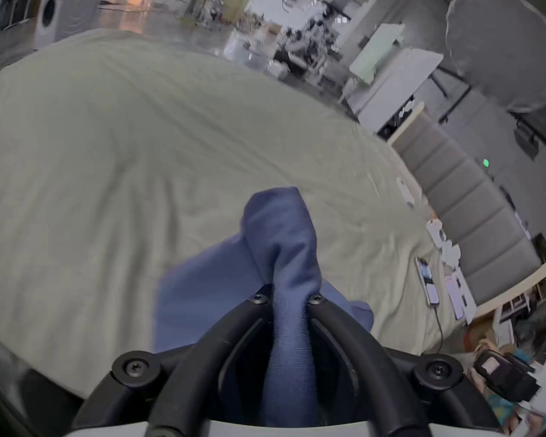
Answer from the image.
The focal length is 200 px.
The distance from the camera to the surface at <214, 103> comes out to 18.0 in.
From the lens, the surface at <140, 224> is about 8.7 in away.
The surface at <343, 324> lies at roughly 2.8 in from the camera.
Measured from the camera, the farther of the surface at <246, 136> and the surface at <127, 308> is the surface at <246, 136>.
Of the surface at <229, 201> and the surface at <425, 78>, the one farther from the camera is the surface at <425, 78>.
The 3D distance between the surface at <343, 324> and the surface at <214, 103> comes to 21.3 in.
